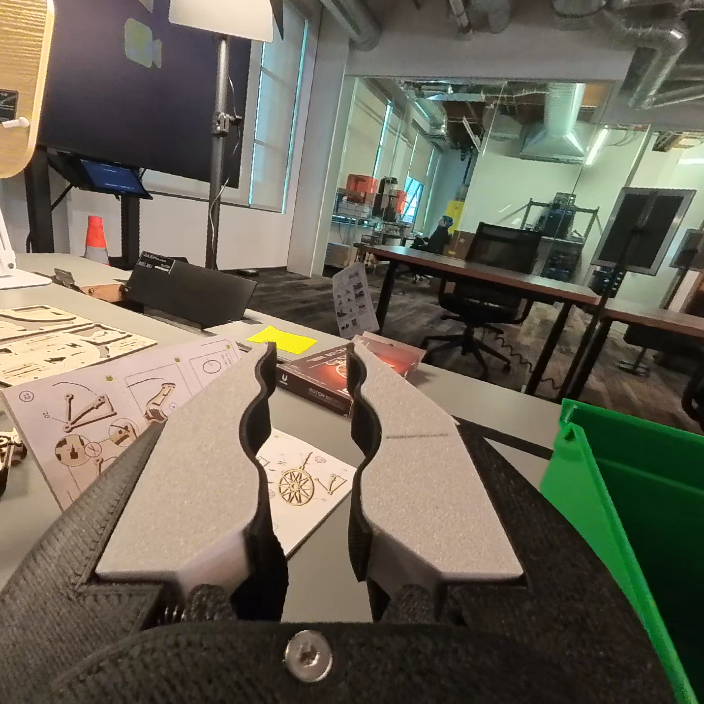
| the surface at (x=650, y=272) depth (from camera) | 1.72 m |
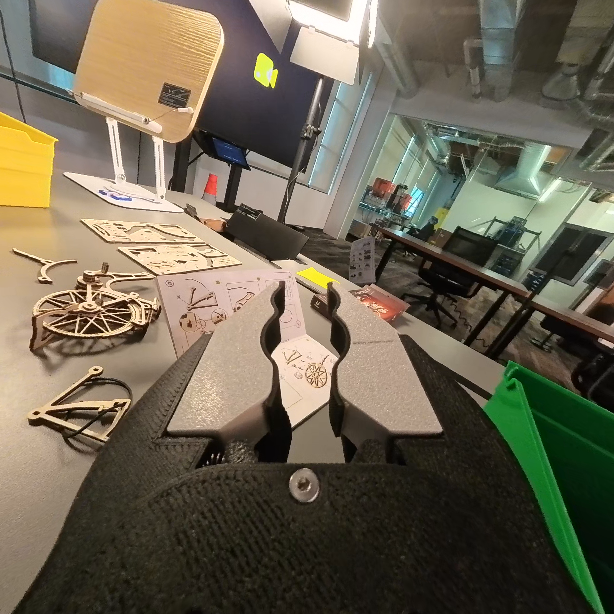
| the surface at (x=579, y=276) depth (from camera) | 1.44 m |
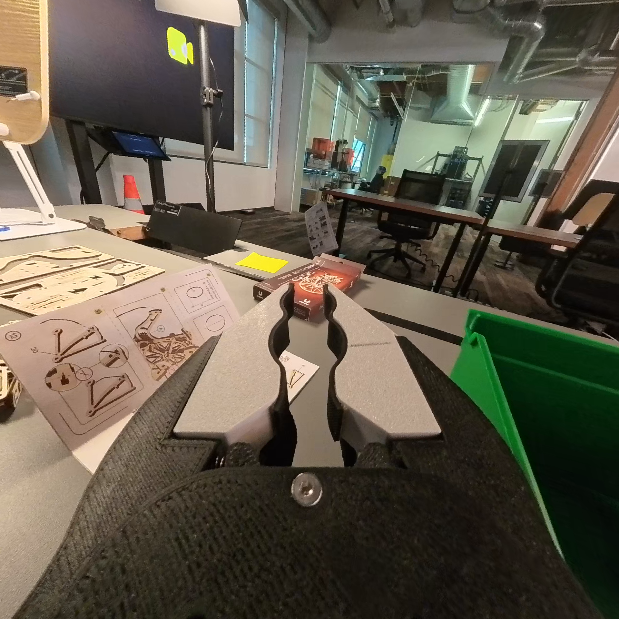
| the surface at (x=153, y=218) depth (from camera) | 0.63 m |
